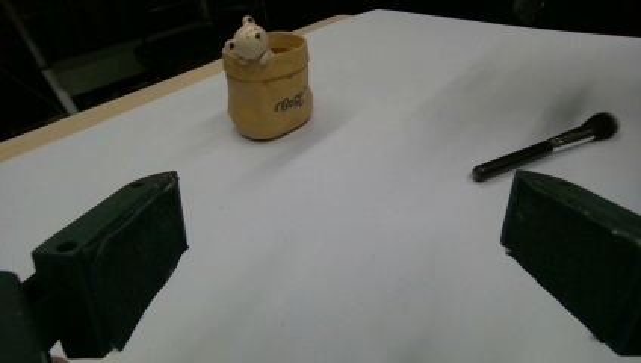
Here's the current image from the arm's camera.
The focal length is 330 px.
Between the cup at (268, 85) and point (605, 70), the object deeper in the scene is point (605, 70).
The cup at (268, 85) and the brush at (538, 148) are 8.9 in apart.
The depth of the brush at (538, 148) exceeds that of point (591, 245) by 7.5 in.
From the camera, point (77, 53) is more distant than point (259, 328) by 50.7 in.
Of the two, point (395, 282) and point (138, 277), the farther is point (395, 282).
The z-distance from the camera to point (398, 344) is 6.3 in.
